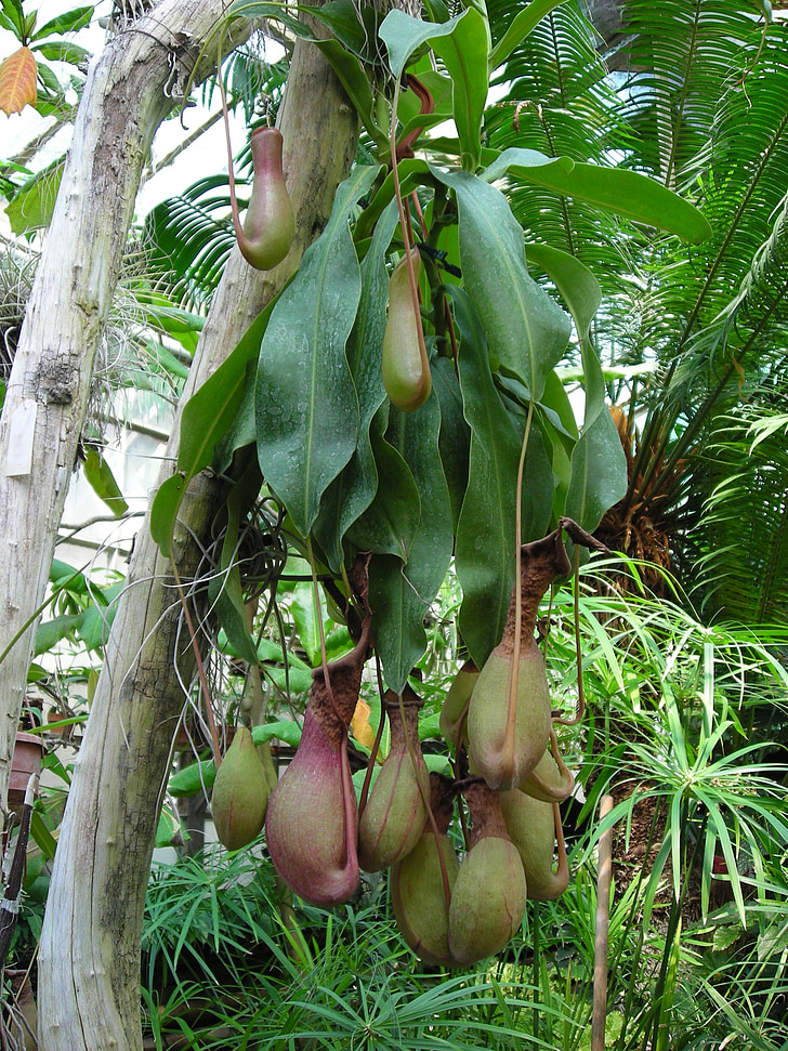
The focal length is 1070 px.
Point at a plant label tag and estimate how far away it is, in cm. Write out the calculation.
Position in the image: (21, 439)
Edge pixels: (15, 476), (28, 398)
Size in pixels = √((28 − 15)² + (476 − 398)²) = 79 px
Physical size ≈ 8.6 cm
Depth = focal length × physical size ÷ size in pixels = 1070 × 8.6 ÷ 79 = 116.5 cm
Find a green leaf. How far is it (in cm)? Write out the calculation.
Position in the image: (485, 495)
Edge pixels: (462, 290), (482, 664)
Size in pixels = √((482 − 462)² + (664 − 290)²) = 375 px
Physical size ≈ 35.2 cm
Depth = focal length × physical size ÷ size in pixels = 1070 × 35.2 ÷ 375 = 100.4 cm
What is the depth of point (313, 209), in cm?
122.6
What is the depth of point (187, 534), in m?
1.180
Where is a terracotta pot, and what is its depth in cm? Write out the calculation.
Position in the image: (24, 767)
Edge pixels: (13, 810), (33, 734)
Size in pixels = √((33 − 13)² + (810 − 734)²) = 79 px
Physical size ≈ 12.1 cm
Depth = focal length × physical size ÷ size in pixels = 1070 × 12.1 ÷ 79 = 163.9 cm
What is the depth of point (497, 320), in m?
0.985
